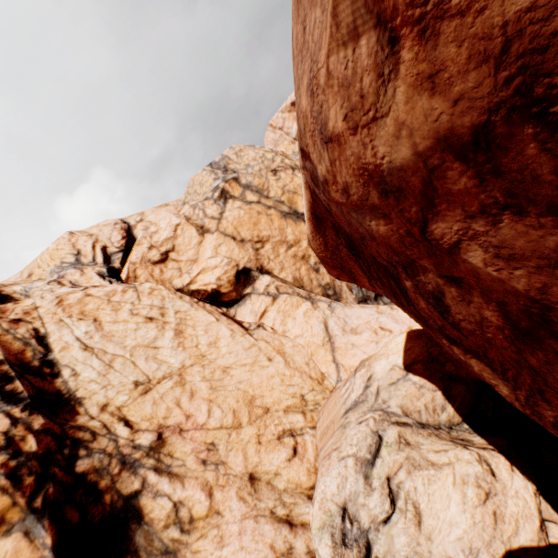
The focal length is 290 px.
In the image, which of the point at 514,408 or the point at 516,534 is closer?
the point at 516,534

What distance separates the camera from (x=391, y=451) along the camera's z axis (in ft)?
31.3

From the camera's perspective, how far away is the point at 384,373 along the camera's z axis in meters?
11.4

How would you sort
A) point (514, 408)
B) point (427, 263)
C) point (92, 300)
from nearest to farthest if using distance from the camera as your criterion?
1. point (427, 263)
2. point (514, 408)
3. point (92, 300)

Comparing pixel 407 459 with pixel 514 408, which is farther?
pixel 514 408

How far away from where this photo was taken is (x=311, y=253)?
24582 mm

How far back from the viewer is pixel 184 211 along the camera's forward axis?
2606 cm

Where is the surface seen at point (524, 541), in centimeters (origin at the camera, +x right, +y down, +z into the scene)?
(678, 722, 807)

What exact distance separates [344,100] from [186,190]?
2962 centimetres

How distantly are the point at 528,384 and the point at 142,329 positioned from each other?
18.4 m

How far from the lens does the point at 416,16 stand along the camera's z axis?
139 cm

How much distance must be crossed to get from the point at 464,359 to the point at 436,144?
3182 mm

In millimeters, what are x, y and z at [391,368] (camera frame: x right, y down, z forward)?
(4428, 3511, 11519)

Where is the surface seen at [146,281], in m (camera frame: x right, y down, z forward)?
(-10.20, 0.16, 22.81)

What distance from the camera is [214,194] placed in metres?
25.2

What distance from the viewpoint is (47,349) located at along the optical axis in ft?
49.4

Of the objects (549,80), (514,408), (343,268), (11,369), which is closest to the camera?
(549,80)

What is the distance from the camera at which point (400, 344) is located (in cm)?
1199

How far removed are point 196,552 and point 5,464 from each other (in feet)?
23.0

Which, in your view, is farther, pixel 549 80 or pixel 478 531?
pixel 478 531

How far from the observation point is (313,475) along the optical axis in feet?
41.1

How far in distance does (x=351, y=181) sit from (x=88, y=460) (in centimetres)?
1399

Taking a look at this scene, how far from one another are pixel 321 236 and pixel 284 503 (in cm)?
1122
